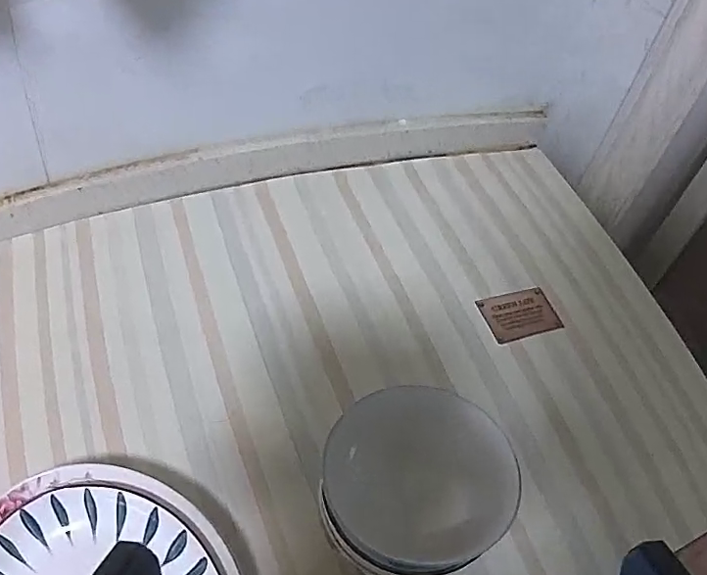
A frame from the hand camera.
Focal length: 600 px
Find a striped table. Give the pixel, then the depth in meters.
x=149, y=337, 0.467 m
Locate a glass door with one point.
I can't answer that: there isn't a glass door in the photo.
